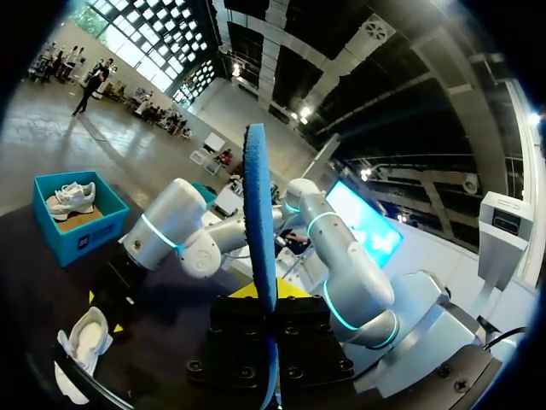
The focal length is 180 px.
**Question:** What distance is the point at (387, 125) from the camera at?
**Answer:** 4.48 meters.

**Question:** Report the depth value at the point at (235, 73).
**Answer:** 6.91 meters.

**Question:** How far does the point at (251, 113) lie from the point of view of this shot?
**Answer:** 7.73 meters.

**Question:** Guess how far the point at (406, 168) is from the lens.
**Answer:** 5.22 meters.

**Question:** Find the real distance, not the image one, between the point at (251, 113) and the point at (406, 168).
**Answer:** 7.18 meters.

